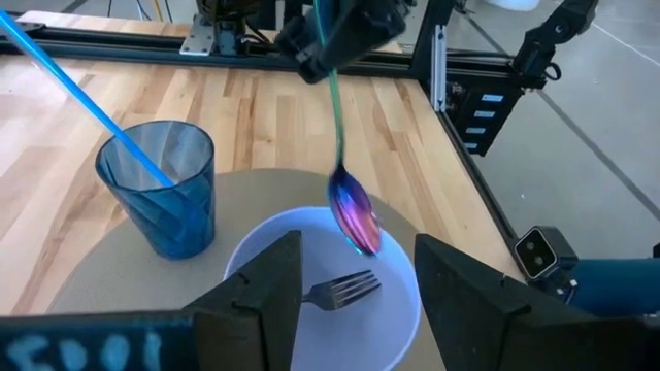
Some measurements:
How much more must the gripper move forward for its fingers to be level with the fork?
a: 20.5 cm
b: 14.4 cm
=> b: 14.4 cm
What would it take, sideways and vertically, for the arm to point at the fork?
a: 0.4 cm to the left / 12.8 cm down
b: 0.4 cm to the left / 12.8 cm up
=> a: 0.4 cm to the left / 12.8 cm down
